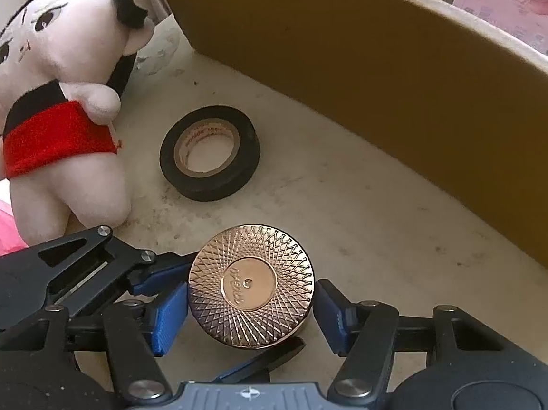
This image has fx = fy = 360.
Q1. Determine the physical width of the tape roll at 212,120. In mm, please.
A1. 62 millimetres or so.

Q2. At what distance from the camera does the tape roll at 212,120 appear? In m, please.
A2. The camera is 0.23 metres from the tape roll at 212,120.

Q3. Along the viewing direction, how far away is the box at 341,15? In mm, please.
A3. The depth is 139 millimetres.

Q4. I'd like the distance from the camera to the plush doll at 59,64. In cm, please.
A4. Somewhere near 20 centimetres.

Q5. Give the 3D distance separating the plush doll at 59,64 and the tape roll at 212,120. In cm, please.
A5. I get 11 centimetres.

